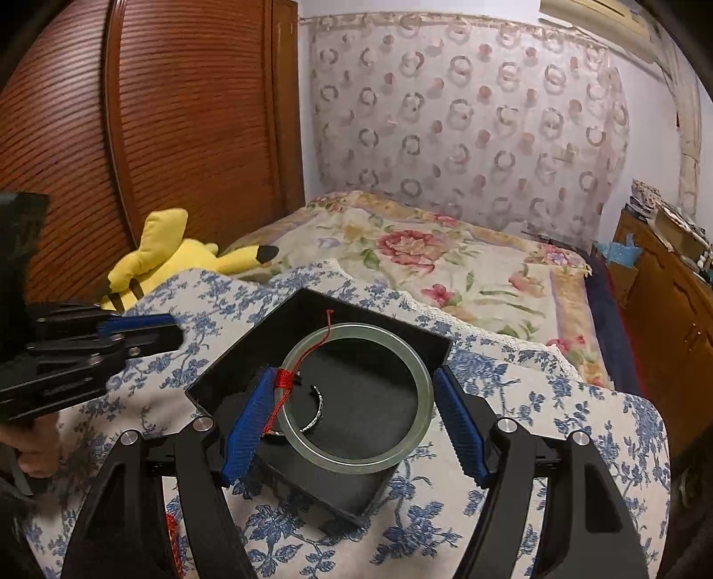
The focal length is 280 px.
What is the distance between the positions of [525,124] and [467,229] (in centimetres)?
100.2

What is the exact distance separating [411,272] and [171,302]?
2.279 feet

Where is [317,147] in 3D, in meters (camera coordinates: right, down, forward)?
(-0.301, -1.225, 1.941)

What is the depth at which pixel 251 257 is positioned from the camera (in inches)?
25.01

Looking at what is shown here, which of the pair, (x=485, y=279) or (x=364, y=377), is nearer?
(x=364, y=377)

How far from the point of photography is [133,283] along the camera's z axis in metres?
0.478

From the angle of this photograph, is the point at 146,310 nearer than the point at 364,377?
No

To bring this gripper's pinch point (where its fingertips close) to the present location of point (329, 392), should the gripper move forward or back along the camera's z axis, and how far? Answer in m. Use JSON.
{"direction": "forward", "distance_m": 0.076}

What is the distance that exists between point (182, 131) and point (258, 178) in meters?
0.445

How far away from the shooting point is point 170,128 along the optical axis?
0.591 meters

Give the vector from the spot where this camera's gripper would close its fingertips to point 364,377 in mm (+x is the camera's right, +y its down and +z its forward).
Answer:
(6, 26, 87)

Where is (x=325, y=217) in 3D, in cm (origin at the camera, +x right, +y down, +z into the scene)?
(-12.8, -35.6, 112.7)

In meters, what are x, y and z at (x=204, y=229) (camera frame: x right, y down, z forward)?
(-0.555, -0.264, 0.879)

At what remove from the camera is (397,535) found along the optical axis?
0.120 metres

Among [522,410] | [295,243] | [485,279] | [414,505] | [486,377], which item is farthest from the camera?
[295,243]

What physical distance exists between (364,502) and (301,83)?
236.4 cm

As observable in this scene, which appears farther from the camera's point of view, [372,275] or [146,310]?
[372,275]

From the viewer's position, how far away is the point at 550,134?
45.84 inches

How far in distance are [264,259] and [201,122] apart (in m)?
0.598

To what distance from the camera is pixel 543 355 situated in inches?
18.91

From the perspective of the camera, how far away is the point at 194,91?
0.598 metres

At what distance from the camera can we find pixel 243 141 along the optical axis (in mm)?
901

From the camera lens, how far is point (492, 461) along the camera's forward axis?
60mm

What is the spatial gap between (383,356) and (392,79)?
1.969 m

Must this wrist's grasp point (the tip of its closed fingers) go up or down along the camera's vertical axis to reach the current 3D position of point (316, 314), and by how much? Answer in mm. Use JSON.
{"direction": "up", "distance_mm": 25}

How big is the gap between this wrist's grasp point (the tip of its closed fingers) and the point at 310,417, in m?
0.082

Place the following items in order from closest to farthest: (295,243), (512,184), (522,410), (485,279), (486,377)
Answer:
(522,410) < (486,377) < (485,279) < (295,243) < (512,184)
